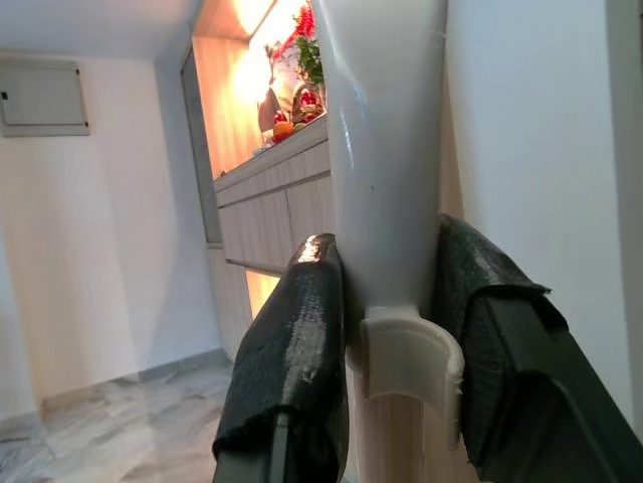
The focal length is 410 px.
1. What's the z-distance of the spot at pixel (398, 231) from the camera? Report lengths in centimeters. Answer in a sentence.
I'd estimate 7.4 cm.
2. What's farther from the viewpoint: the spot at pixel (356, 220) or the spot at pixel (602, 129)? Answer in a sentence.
It's the spot at pixel (602, 129).
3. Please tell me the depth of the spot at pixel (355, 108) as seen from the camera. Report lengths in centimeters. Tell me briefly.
Close to 7.3 cm.
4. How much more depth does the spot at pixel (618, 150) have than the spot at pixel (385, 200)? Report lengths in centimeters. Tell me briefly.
Just about 82.7 cm.
